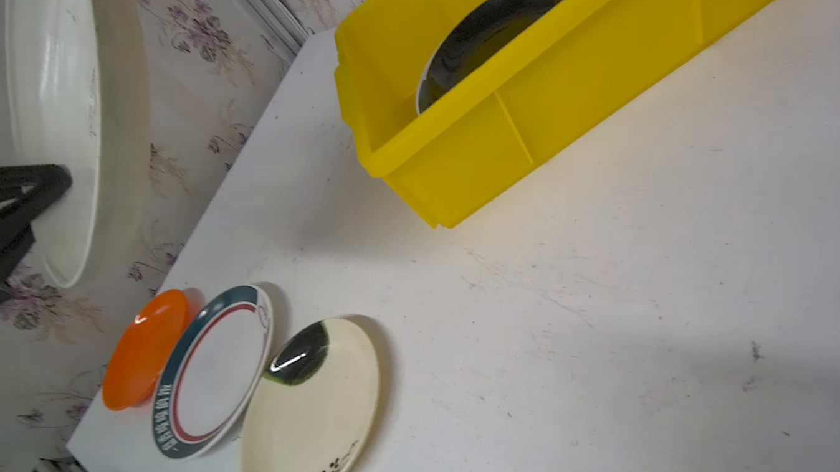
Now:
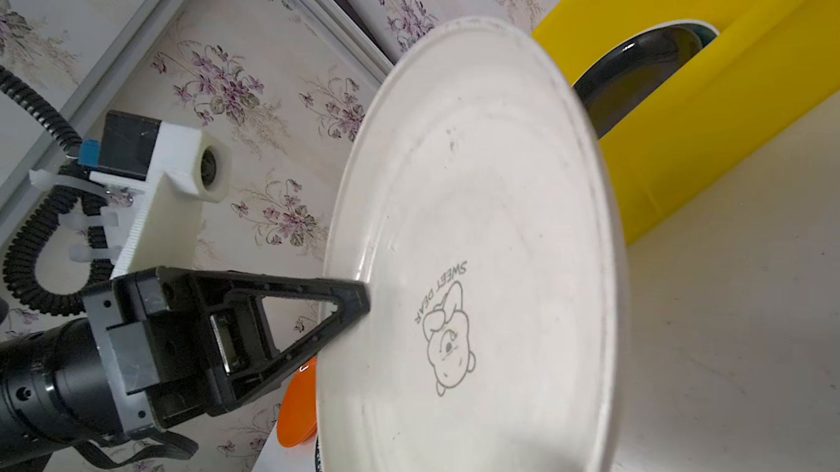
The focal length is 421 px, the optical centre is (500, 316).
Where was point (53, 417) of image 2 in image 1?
moved
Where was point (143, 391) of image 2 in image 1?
moved
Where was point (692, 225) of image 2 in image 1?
[559, 176]
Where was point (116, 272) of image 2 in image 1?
moved
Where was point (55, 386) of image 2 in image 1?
out of view
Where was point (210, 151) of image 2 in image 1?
moved
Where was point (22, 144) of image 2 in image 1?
out of view
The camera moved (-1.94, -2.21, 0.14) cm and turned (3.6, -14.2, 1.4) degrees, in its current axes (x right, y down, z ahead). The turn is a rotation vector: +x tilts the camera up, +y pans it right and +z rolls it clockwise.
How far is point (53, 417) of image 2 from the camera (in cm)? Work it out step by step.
Match in image 1: it moved, so can't triangulate
Depth by eye ~ 19.1 cm
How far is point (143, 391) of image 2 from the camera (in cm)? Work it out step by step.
Match in image 1: it moved, so can't triangulate
Depth by eye ~ 17.4 cm
